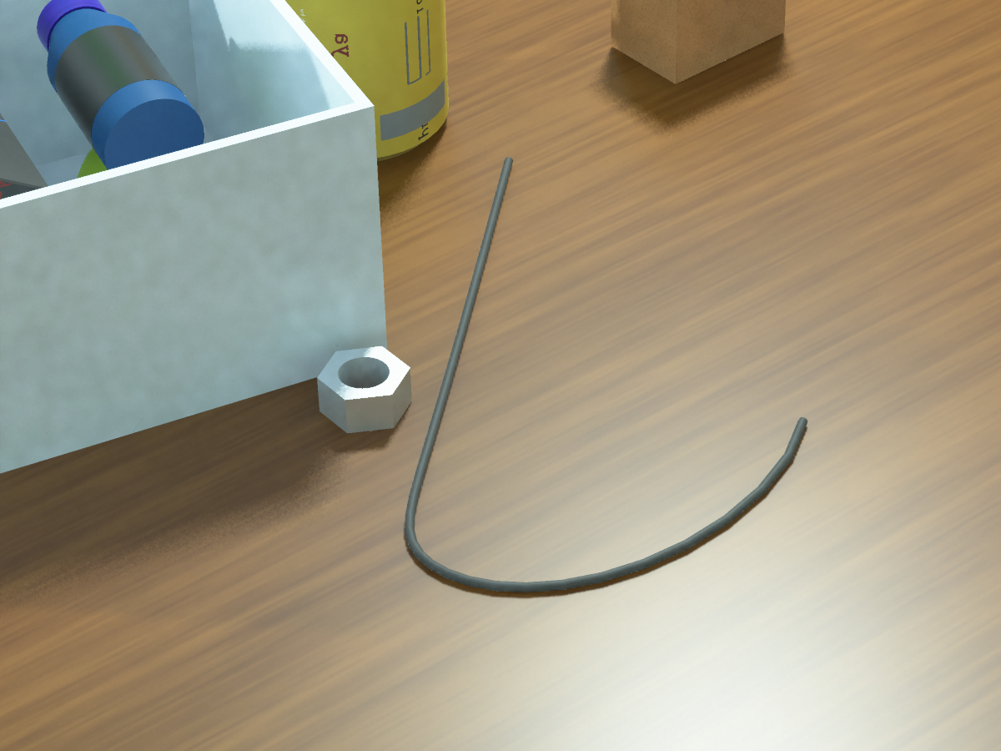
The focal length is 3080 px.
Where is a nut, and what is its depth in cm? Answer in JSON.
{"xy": [364, 390], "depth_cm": 120.6}
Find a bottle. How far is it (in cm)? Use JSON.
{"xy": [114, 84], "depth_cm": 122.4}
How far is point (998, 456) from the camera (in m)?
1.192
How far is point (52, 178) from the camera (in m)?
1.355
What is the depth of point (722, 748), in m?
1.068
